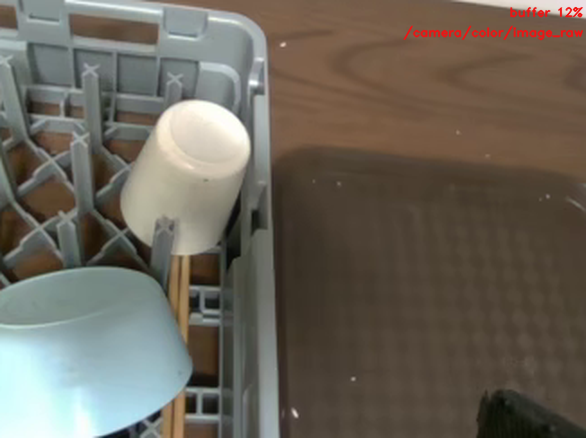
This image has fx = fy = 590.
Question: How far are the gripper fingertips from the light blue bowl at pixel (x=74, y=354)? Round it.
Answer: 17 cm from the fingertips.

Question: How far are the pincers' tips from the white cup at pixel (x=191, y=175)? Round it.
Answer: The fingertips are 24 cm from the white cup at pixel (x=191, y=175).

